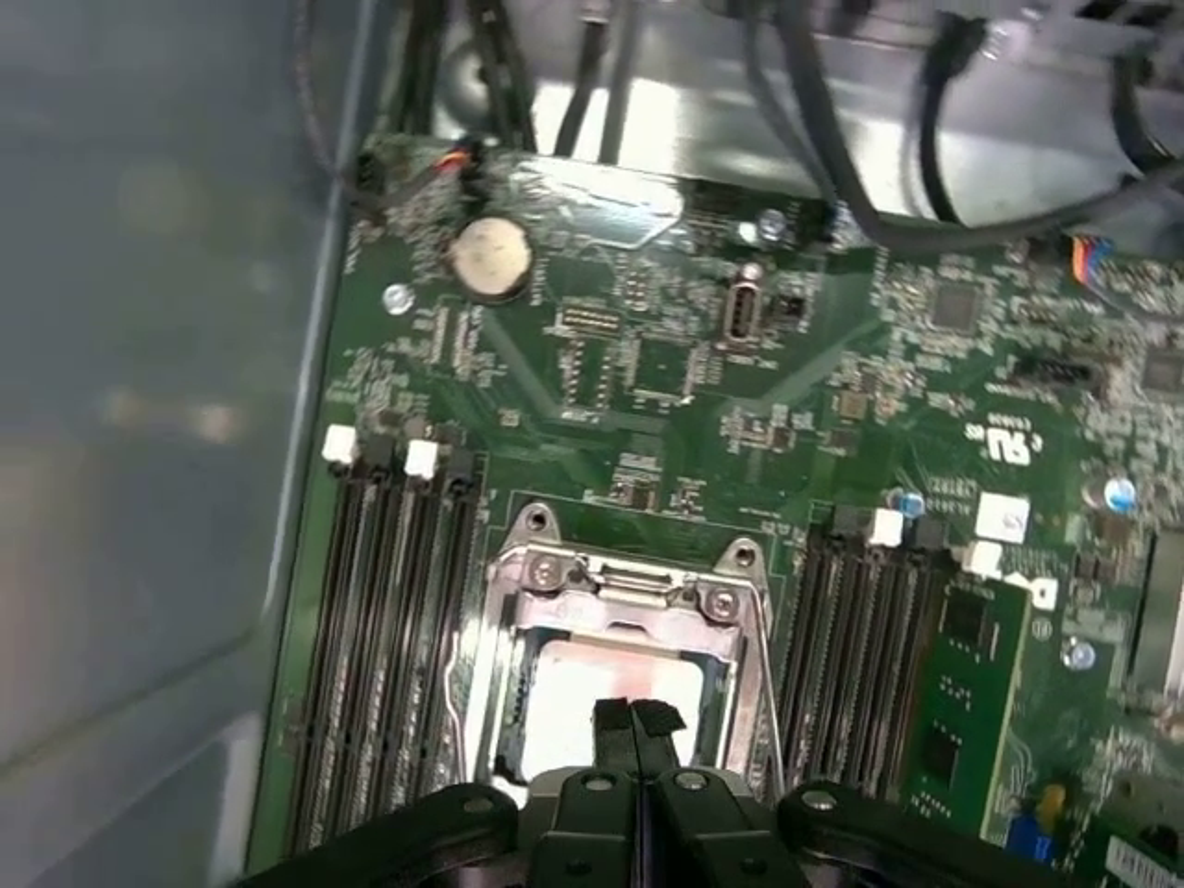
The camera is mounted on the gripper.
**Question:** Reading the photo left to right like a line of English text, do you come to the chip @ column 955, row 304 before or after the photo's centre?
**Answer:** After.

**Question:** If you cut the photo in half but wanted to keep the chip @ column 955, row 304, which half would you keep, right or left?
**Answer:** Right.

